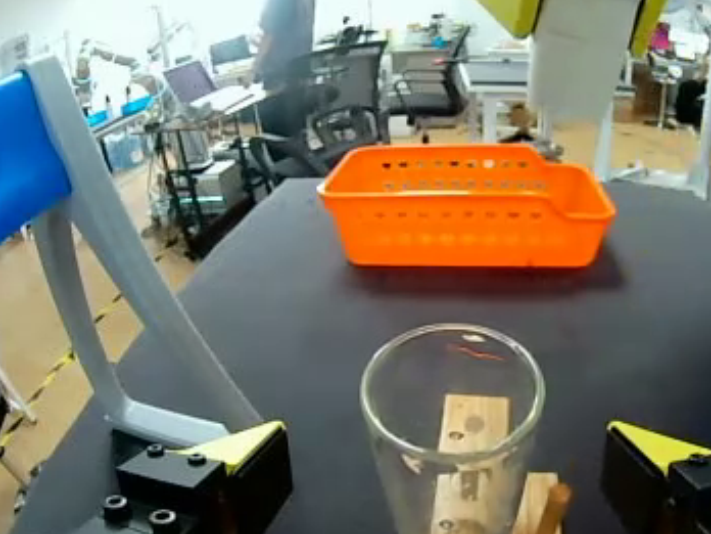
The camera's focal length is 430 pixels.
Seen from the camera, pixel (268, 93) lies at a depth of 203 centimetres.
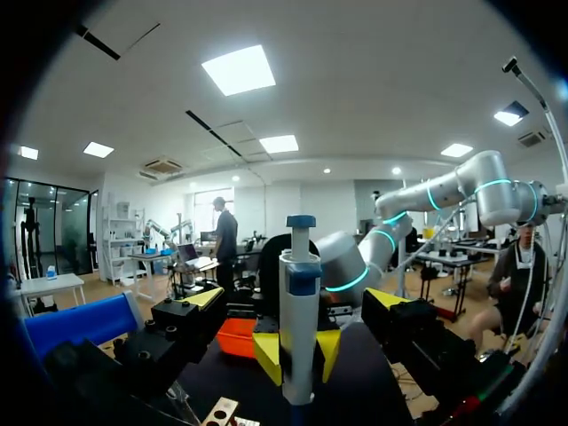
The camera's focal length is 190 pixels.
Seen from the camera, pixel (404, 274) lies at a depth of 204 centimetres.
